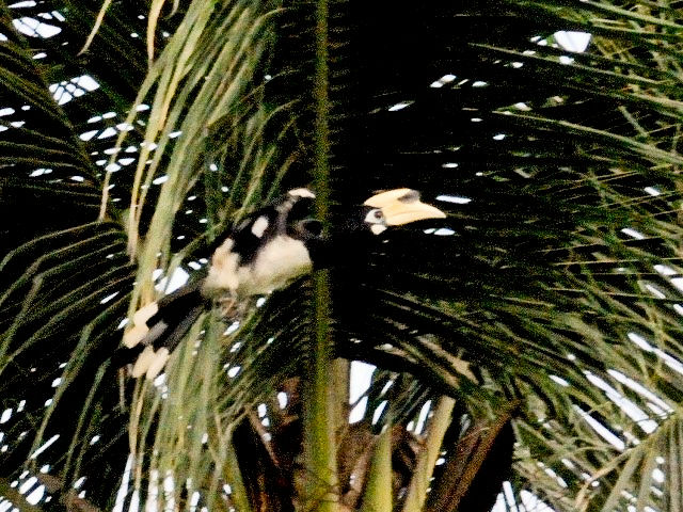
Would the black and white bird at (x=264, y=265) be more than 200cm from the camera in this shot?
yes
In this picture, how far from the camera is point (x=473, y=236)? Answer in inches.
approx. 123.6in
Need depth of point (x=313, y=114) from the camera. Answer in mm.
approx. 3009mm
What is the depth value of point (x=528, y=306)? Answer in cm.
approx. 314.6cm
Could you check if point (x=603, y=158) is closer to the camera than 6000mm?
yes
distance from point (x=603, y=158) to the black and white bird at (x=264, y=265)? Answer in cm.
approx. 70.8cm
